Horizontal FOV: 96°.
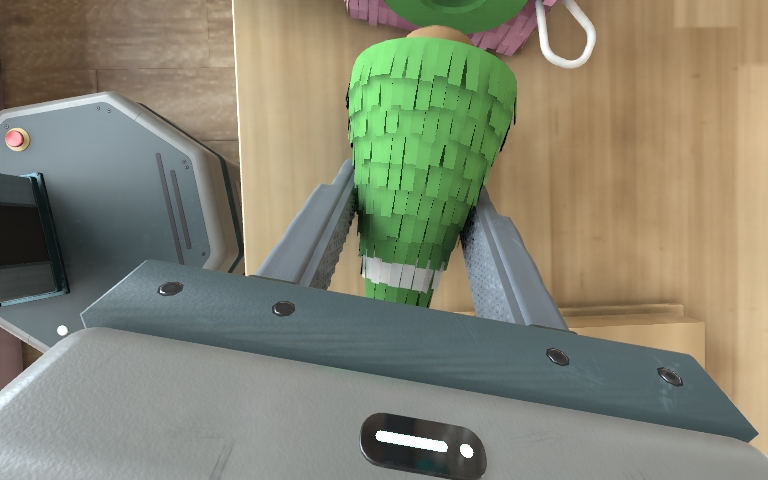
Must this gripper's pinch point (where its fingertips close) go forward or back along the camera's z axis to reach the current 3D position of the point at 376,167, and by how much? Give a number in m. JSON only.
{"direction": "back", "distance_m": 0.054}

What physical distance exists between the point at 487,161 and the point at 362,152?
57 millimetres

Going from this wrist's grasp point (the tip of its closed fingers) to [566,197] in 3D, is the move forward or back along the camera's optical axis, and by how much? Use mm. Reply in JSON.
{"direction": "forward", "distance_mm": 29}

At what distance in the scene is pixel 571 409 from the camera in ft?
0.210

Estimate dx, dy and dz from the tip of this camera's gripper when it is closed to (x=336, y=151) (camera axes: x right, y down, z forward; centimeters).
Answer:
(-4.7, -2.7, 2.2)

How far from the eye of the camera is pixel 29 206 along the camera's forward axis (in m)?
0.687

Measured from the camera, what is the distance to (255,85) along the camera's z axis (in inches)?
8.83

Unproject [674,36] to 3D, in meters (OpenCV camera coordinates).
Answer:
(0.194, -0.136, 0.234)

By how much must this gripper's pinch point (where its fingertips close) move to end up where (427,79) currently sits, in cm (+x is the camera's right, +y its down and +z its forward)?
(0.1, -3.1, -7.1)

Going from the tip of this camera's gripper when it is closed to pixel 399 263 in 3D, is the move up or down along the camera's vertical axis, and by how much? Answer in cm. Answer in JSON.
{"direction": "down", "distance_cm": 4.1}

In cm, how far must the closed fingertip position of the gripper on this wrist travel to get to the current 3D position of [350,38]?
10.9

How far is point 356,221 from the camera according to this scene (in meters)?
0.230

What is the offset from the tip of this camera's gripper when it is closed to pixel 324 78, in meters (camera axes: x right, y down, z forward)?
(-0.055, -0.074, 0.020)

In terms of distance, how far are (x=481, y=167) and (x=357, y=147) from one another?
5.7 cm

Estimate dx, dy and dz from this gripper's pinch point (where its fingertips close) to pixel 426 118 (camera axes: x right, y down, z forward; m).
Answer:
(0.001, -0.018, -0.067)

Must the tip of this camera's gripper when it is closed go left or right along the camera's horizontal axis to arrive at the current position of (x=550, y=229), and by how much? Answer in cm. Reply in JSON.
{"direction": "right", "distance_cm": 9.6}

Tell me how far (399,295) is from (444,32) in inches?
4.73

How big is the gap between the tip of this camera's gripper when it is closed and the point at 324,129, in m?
0.072

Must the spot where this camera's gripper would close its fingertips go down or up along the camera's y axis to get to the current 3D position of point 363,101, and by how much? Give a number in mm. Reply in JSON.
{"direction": "up", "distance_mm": 30}

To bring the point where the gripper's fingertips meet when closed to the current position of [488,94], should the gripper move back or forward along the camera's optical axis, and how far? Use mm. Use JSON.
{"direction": "back", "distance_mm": 64}
